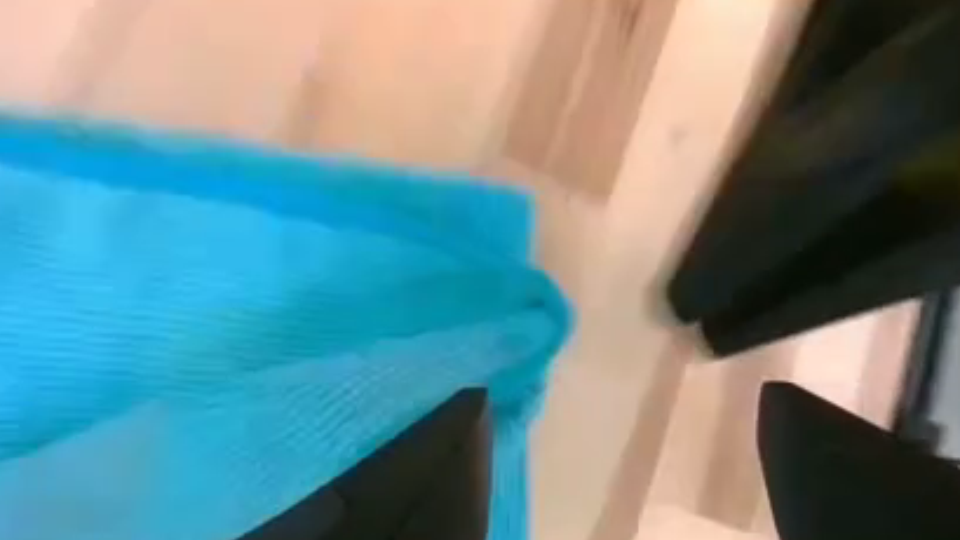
Given the gripper's current pointing direction, how far ahead of the fingertips is the blue microfiber towel at 134,318?
=> 5.4 cm ahead.
Do we move right or left to line up with the blue microfiber towel at 134,318?
=> For the blue microfiber towel at 134,318, it's left.
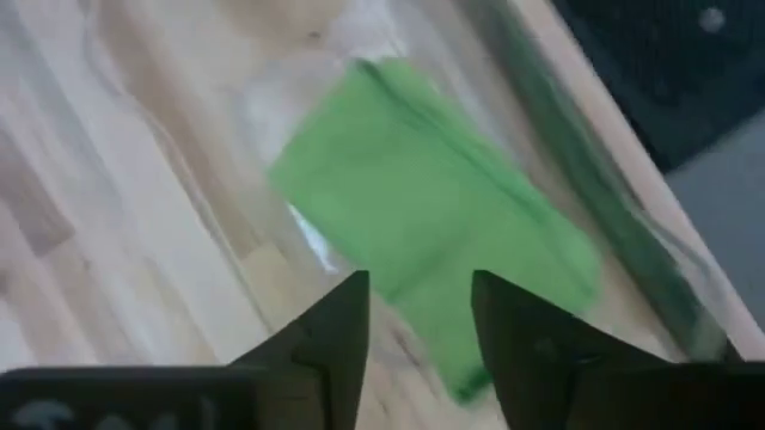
Given the gripper's current pointing direction, how far ahead of the fingertips is the green towel at 415,197?
=> 14.3 cm ahead.
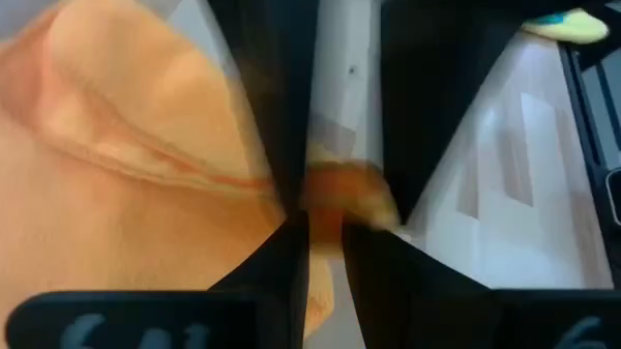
Given the gripper's current pointing direction, how far ahead of the fingertips is the orange cloth at 116,187?
=> 3.9 cm ahead.
